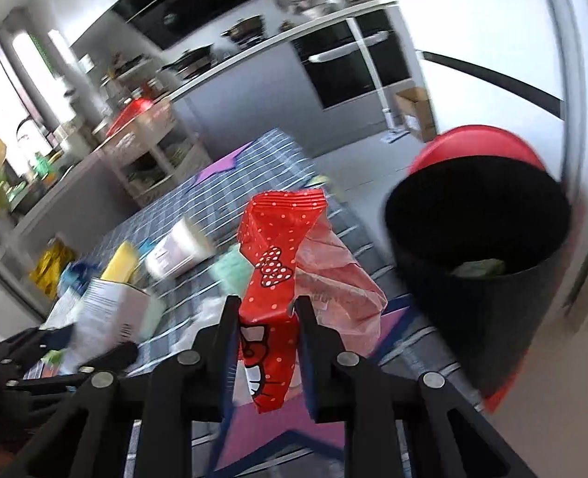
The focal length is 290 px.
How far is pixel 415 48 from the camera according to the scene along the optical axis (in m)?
0.927

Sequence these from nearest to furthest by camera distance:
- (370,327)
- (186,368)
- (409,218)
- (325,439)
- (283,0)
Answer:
(186,368)
(370,327)
(325,439)
(409,218)
(283,0)

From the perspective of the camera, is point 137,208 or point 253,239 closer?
point 253,239

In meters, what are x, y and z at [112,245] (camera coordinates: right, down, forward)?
(-0.476, 0.021, 0.647)

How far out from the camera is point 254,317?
10.4 cm

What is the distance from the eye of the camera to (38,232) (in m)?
0.705

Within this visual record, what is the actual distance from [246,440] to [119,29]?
99.01 inches

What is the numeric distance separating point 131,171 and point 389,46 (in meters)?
1.516

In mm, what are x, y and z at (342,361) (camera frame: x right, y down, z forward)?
(15, 35, 77)

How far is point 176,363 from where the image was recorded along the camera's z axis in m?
0.071

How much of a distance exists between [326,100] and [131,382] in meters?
1.683

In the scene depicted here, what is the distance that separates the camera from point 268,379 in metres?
0.109

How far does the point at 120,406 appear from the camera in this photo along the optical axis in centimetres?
5.8

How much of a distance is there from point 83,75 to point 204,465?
2223mm

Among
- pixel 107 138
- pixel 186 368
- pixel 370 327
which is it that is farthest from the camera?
pixel 107 138

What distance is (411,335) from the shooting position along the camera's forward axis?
0.673ft

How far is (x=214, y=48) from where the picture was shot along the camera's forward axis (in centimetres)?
163.0

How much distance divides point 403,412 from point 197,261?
1.162ft

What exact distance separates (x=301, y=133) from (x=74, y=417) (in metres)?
1.724

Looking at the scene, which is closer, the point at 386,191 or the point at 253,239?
the point at 253,239

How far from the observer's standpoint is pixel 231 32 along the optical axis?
1.384 m

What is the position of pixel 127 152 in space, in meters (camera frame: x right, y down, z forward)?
(-0.685, -0.359, 1.005)
